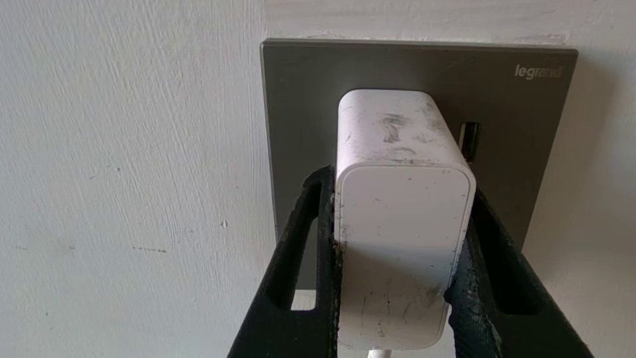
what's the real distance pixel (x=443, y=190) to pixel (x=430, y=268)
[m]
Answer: About 0.020 metres.
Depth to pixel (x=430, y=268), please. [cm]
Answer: About 9.6 centimetres.
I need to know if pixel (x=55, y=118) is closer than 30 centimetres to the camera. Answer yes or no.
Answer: Yes.
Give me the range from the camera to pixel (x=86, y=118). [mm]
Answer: About 145 millimetres.
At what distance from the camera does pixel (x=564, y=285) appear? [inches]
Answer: About 6.4 inches.
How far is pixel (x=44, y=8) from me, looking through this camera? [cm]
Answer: About 13.3 centimetres.
